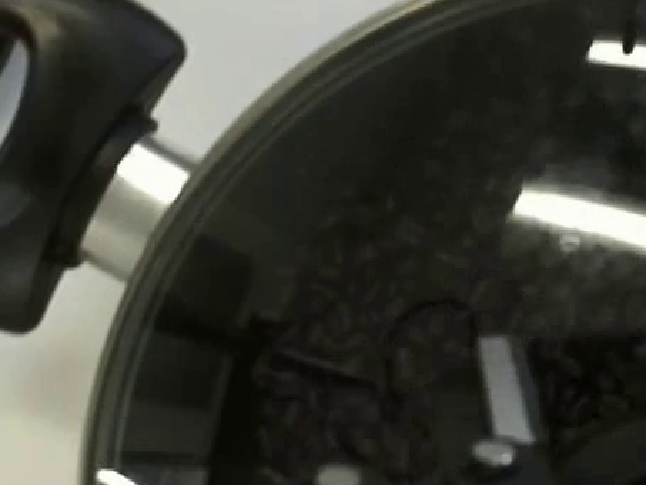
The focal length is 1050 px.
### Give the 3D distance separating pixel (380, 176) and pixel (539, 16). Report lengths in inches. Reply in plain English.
Best guess: 1.9 inches.

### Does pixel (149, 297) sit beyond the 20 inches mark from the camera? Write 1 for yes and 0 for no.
0

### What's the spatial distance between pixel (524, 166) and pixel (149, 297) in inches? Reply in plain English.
I'd say 3.5 inches.

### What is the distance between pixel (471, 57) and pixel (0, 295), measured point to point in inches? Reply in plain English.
Straight line: 4.8 inches.

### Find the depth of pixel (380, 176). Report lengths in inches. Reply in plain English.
9.3 inches.

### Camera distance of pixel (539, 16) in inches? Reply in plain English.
9.0 inches, roughly.

